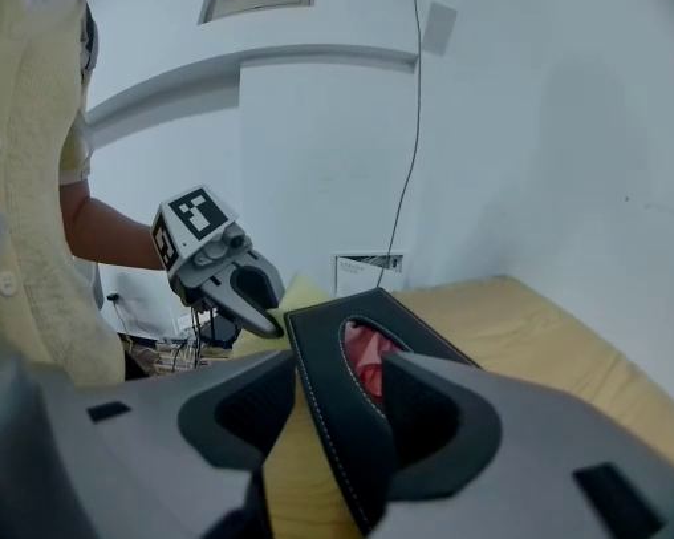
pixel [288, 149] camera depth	63 cm
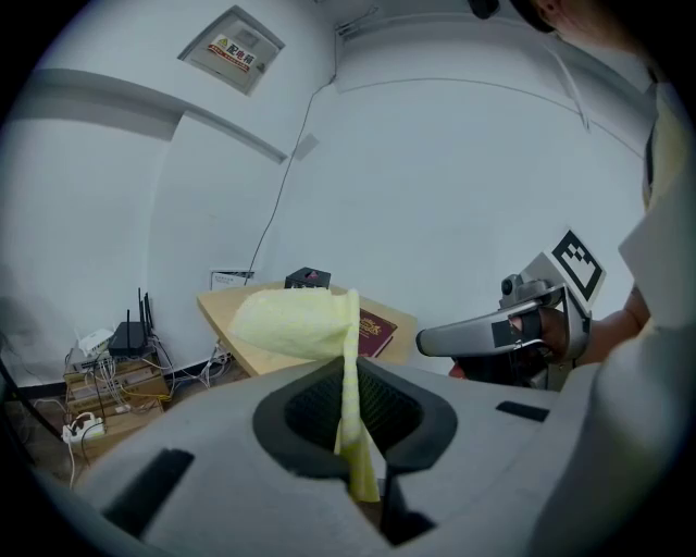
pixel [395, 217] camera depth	72 cm
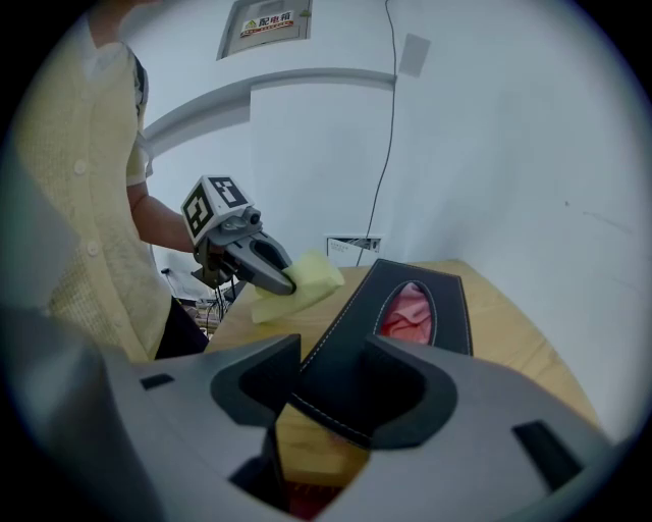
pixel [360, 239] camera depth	80 cm
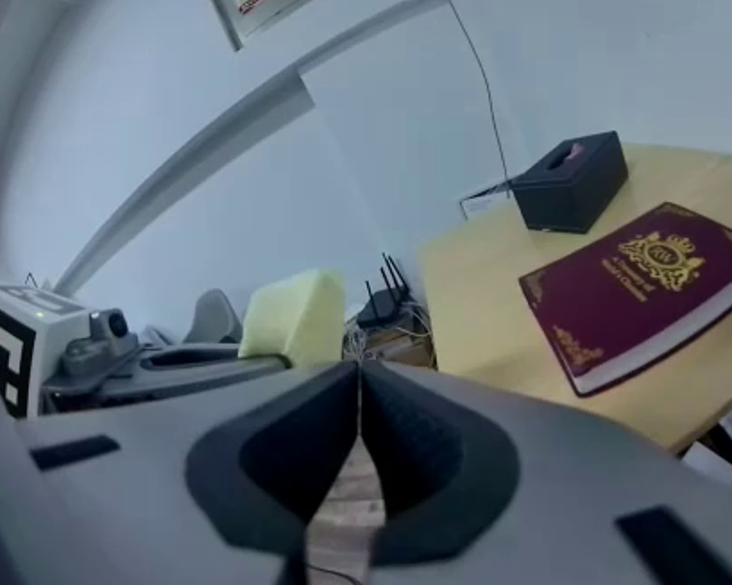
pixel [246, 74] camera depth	79 cm
